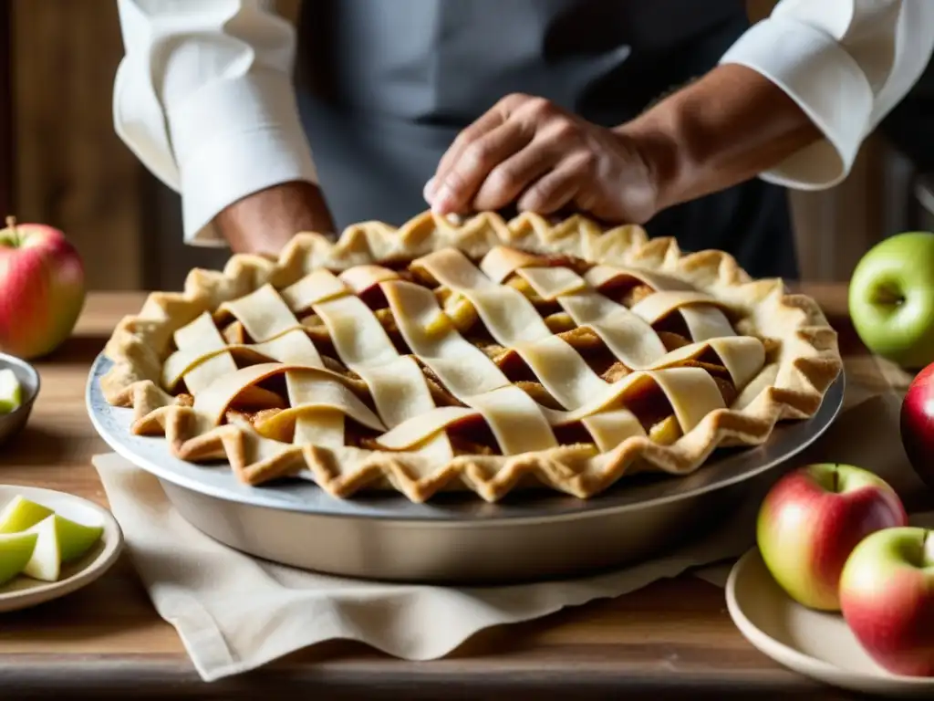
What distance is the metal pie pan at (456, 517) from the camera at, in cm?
75.8 cm

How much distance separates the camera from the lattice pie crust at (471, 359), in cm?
90.8 cm

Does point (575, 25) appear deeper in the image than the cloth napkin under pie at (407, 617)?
Yes

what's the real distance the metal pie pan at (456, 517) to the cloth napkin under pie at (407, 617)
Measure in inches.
1.8 in

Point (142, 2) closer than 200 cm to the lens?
Yes

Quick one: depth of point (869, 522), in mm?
767 mm

